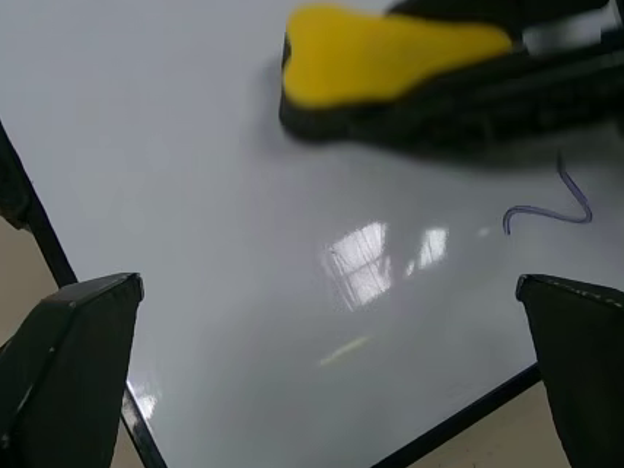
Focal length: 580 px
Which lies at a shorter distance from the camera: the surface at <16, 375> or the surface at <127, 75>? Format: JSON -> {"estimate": "surface at <16, 375>"}
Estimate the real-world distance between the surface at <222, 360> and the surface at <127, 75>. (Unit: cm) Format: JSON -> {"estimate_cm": 9.2}
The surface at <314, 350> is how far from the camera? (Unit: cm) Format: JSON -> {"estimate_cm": 15.5}
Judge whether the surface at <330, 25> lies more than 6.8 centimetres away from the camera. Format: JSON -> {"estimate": true}
